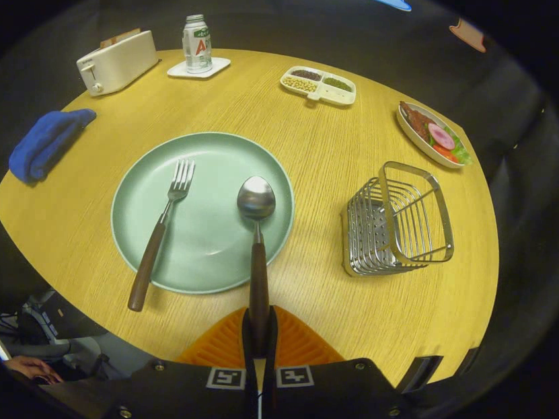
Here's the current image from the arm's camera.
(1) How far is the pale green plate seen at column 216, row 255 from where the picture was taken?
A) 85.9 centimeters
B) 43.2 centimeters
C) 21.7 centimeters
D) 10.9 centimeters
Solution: C) 21.7 centimeters
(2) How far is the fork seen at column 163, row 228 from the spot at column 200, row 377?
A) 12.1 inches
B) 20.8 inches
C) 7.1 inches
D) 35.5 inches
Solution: C) 7.1 inches
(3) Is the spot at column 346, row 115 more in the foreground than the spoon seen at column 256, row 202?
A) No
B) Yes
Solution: A) No
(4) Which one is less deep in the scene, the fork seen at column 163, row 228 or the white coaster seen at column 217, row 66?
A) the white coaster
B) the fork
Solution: B) the fork
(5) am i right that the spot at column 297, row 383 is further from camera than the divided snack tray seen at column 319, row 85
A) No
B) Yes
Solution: A) No
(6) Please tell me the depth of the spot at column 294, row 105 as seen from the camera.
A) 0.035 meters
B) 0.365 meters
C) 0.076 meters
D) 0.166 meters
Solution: B) 0.365 meters
